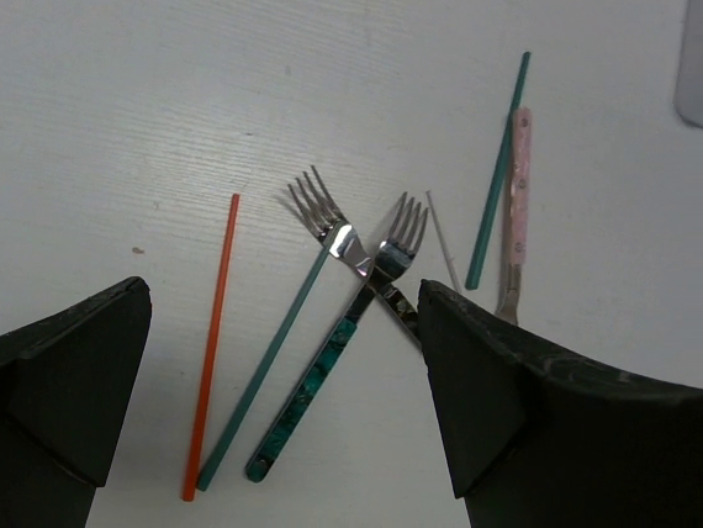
The side offset from the fingertips to the teal-handled fork located at (397, 251) works out to 0.068m to the right.
The straight-line distance between the gripper tips and the thin pale chopstick located at (444, 244) is 0.220m.
The lateral shift required before the jaws line up with the orange chopstick located at (194, 459) is 0.058m to the left.
From the viewpoint of this photo, the teal-handled fork located at (397, 251) is 0.313m away.
